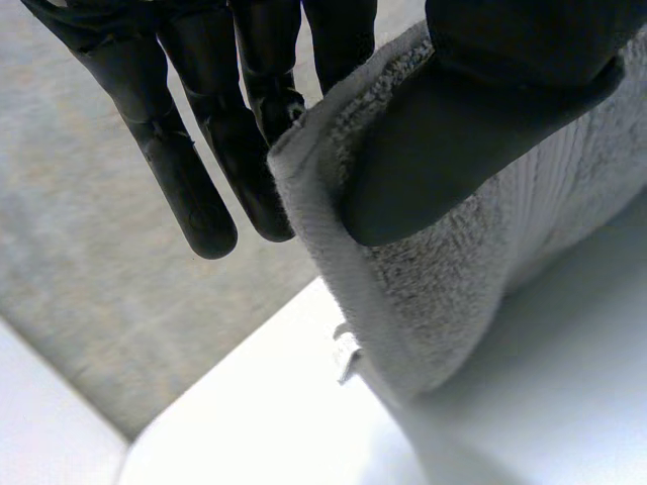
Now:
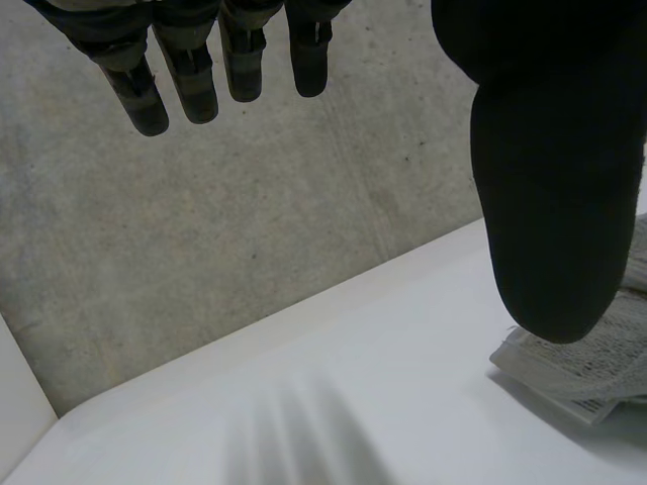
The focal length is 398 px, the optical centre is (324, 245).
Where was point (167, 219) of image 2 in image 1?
[173, 241]
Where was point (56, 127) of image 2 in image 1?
[47, 186]
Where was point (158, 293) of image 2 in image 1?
[185, 309]
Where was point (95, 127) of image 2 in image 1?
[83, 176]
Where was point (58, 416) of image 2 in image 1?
[129, 444]
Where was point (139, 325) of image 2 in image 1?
[176, 343]
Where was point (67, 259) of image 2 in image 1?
[94, 302]
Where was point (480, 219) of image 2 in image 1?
hidden
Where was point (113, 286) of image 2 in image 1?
[143, 314]
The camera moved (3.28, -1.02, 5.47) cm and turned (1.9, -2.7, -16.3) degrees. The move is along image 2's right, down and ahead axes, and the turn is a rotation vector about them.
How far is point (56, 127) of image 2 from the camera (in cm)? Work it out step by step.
In image 1: (47, 186)
Lens distortion: small
With the camera's turn undone = (47, 186) rotated by (-1.9, 2.7, 16.3) degrees = (100, 131)
Shift in x = 100 - 56 = 44 px
Pixels from centre = 100 - 324 = -224 px
Depth = (focal length × move right - pixels from centre × move ahead) / shift = (398 × 3.28 - (-224) × 5.47) / 44 = (1305.44 - (-1225.28)) / 44 = 2530.72 / 44 = 57.5 cm
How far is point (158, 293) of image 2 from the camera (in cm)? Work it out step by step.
In image 1: (185, 309)
Lens distortion: small
With the camera's turn undone = (185, 309) rotated by (-1.9, 2.7, 16.3) degrees = (191, 283)
Shift in x = 191 - 158 = 33 px
Pixels from centre = 191 - 324 = -133 px
Depth = (focal length × move right - pixels from centre × move ahead) / shift = (398 × 3.28 - (-133) × 5.47) / 33 = (1305.44 - (-727.51)) / 33 = 2032.95 / 33 = 61.6 cm
